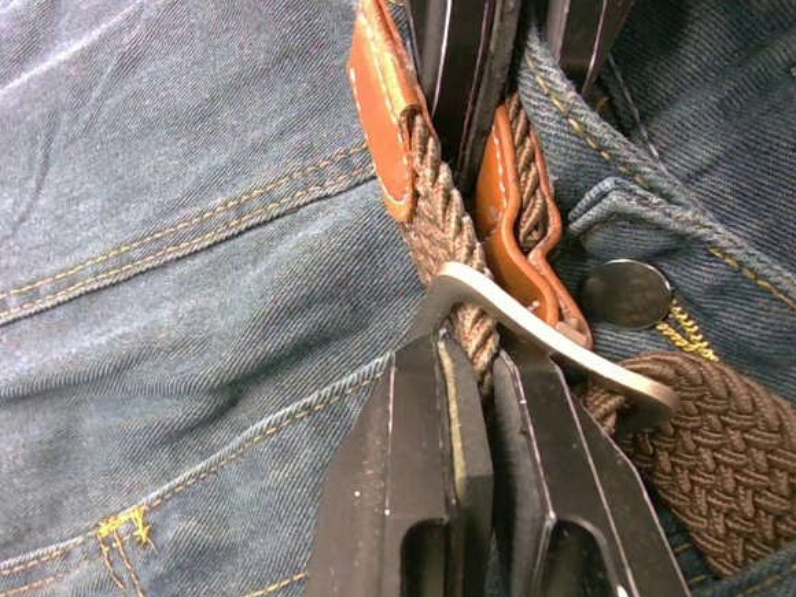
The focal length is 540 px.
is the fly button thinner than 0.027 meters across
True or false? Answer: true
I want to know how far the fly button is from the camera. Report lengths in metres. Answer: 0.09
